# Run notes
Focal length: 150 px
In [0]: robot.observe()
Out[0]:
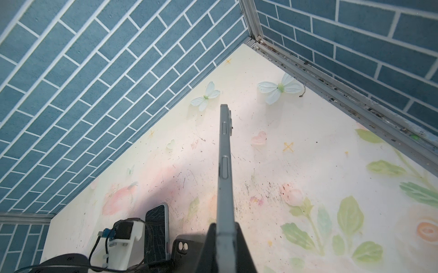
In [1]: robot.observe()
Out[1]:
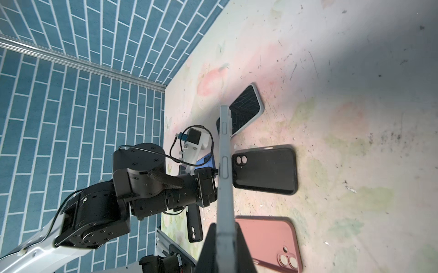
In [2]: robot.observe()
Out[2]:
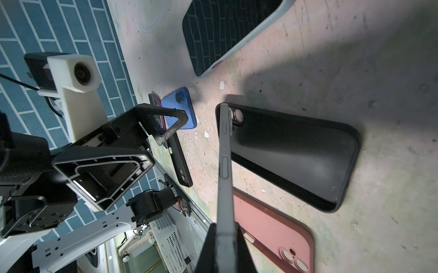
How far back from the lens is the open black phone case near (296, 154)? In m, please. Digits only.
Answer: 0.146
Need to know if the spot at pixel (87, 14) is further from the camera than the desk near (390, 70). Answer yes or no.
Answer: Yes
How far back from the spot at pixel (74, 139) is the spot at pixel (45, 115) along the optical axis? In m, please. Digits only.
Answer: 0.363
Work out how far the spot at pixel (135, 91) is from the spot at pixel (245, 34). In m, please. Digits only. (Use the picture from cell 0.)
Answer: 0.439
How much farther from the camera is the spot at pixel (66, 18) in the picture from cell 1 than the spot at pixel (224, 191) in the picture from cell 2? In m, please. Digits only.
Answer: 0.433
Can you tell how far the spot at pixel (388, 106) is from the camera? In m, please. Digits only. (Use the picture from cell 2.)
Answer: 0.090
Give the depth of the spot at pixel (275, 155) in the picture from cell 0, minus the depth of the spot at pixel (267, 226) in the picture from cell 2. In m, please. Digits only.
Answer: 0.127
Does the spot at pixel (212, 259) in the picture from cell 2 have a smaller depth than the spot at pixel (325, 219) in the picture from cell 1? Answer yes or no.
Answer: Yes
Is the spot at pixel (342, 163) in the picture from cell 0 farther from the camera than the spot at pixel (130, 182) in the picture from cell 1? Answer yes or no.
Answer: Yes
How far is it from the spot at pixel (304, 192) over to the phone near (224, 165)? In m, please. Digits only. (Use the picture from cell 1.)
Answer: 0.201
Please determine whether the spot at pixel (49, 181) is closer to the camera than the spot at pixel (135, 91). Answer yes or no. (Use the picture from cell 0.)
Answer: No
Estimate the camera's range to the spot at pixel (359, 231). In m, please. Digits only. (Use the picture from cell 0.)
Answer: 0.226
